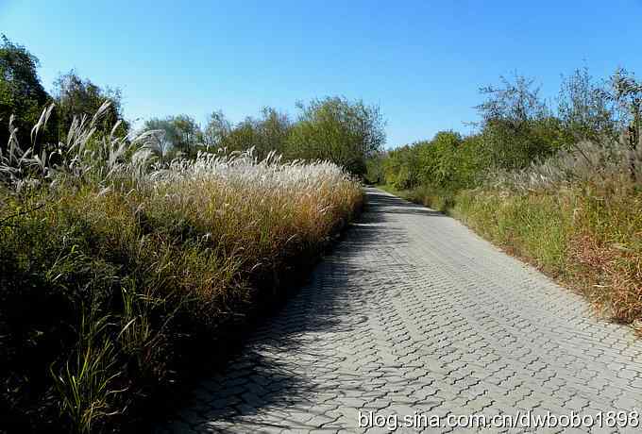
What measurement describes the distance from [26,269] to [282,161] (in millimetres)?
27697

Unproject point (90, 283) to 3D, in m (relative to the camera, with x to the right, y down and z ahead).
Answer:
(-1.70, 0.49, 3.12)

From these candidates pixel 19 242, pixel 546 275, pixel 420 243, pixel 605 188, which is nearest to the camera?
pixel 19 242

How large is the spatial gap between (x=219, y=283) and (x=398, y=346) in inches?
78.9

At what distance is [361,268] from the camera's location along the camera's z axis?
8.74 metres

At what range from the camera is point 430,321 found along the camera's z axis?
17.8 feet

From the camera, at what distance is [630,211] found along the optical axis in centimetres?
582

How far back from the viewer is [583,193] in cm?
728

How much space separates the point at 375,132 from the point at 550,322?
2780cm

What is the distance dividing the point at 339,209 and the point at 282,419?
11.8m

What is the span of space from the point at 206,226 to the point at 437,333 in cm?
311

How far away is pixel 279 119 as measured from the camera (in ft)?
123

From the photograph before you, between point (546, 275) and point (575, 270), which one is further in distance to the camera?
point (546, 275)

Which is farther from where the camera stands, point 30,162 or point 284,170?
point 284,170

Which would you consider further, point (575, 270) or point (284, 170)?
point (284, 170)

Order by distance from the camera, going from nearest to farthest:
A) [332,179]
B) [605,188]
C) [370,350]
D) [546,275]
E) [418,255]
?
[370,350]
[605,188]
[546,275]
[418,255]
[332,179]

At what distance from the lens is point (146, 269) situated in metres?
3.73

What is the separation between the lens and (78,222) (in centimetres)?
364

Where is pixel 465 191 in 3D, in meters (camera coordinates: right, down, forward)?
(7.12, -1.28, 20.89)

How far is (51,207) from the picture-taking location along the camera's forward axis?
148 inches

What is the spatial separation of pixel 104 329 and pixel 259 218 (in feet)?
11.2

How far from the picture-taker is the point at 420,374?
3.88 metres

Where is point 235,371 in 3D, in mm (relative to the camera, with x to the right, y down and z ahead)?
(-766, 1385, 3812)
